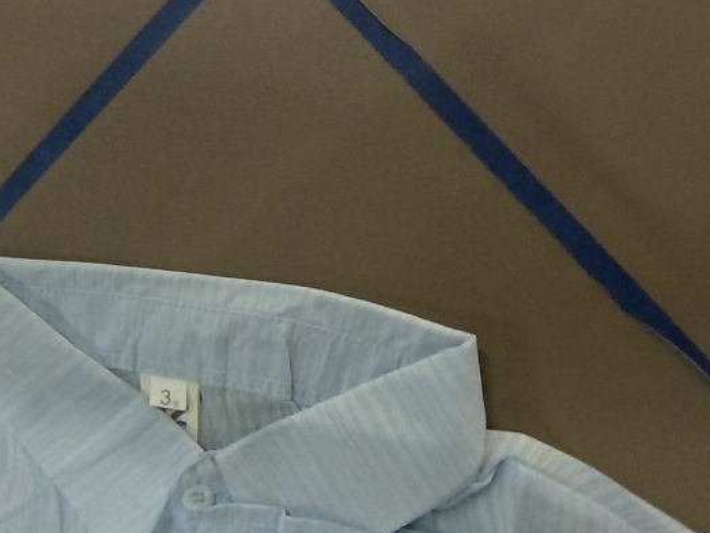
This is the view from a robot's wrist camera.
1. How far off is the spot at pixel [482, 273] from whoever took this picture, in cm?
approximately 22.8 cm
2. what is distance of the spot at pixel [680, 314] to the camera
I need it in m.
approximately 0.221 m
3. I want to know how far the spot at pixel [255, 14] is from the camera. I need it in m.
approximately 0.231 m
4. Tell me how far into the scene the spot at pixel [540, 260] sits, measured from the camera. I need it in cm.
approximately 22.5 cm
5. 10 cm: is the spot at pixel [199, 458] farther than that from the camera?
yes
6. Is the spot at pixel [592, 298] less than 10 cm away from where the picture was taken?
no
